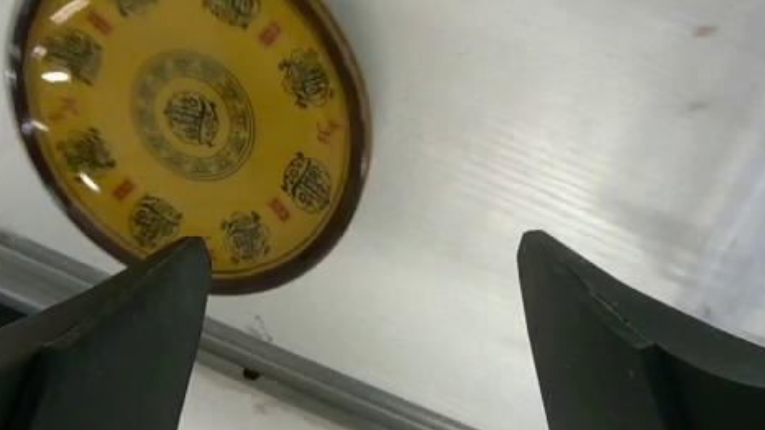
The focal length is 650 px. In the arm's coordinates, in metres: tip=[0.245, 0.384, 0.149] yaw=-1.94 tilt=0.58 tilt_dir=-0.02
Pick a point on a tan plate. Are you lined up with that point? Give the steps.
Tan plate: pixel (191, 100)
Spot straight below the gripper: (437, 118)
Error right in the image ~ -0.097 m
Error up in the image ~ 0.006 m
Image right, in the arm's axes = (cos(yaw), sin(yaw)) = (cos(-1.94), sin(-1.94)) = (-0.361, -0.933)
Image up, in the arm's axes = (-sin(yaw), cos(yaw)) = (0.933, -0.361)
Move = error right * image right + error up * image up = -0.097 * (-0.361, -0.933) + 0.006 * (0.933, -0.361) = (0.041, 0.088) m
Target = tip + move = (0.245, 0.384) + (0.041, 0.088) = (0.286, 0.472) m
Length of the move = sqrt(0.041**2 + 0.088**2) = 0.097 m
Lined up (within 0.02 m)? 0.097 >= 0.02, so no
